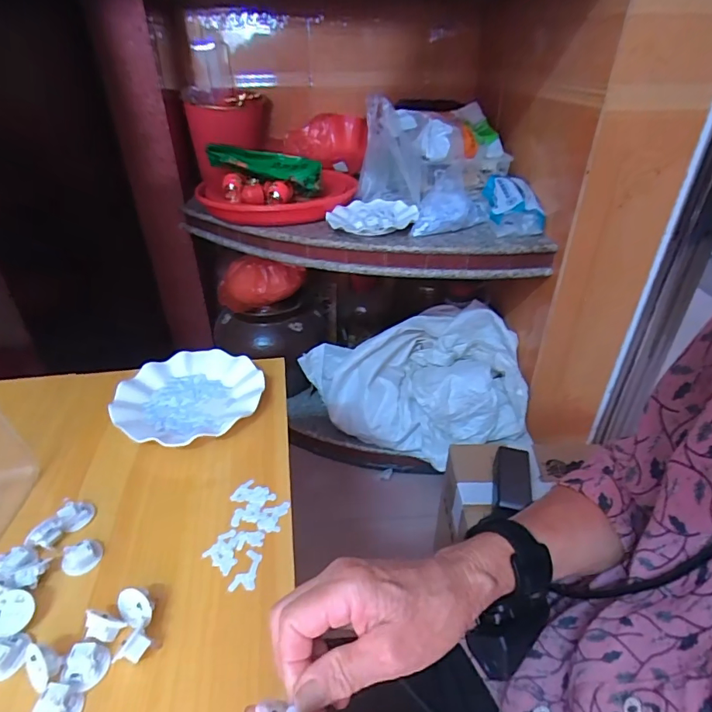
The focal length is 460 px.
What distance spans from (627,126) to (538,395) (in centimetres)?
54.1

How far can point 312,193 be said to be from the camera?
41.59 inches

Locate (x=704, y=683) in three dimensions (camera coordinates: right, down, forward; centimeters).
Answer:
(17.4, 16.4, 23.2)

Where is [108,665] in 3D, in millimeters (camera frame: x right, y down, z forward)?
(-187, 233, 349)

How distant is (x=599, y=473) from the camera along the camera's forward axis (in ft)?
1.226

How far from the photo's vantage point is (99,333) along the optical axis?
1.253 m

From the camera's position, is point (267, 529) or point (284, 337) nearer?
point (267, 529)

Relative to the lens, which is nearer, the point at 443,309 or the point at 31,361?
the point at 31,361

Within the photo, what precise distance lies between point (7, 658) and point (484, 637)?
13.87 inches

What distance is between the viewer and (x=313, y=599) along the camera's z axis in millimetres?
270

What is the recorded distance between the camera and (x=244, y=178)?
1.078 meters

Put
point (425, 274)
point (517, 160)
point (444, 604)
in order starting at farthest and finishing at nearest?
point (517, 160) > point (425, 274) > point (444, 604)

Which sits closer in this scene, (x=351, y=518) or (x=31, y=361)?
(x=31, y=361)

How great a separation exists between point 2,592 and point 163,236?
933 mm

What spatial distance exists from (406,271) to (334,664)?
2.363 ft

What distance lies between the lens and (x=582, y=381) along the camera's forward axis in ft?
3.358

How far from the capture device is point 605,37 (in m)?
0.742

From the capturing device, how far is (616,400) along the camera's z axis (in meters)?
1.025

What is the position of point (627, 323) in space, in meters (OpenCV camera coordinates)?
(0.564, -0.067, 0.962)

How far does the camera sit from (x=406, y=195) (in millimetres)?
987

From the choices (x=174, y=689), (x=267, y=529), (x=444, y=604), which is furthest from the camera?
(x=267, y=529)

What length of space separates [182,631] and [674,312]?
1020mm

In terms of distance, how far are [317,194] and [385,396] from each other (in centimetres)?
48.9
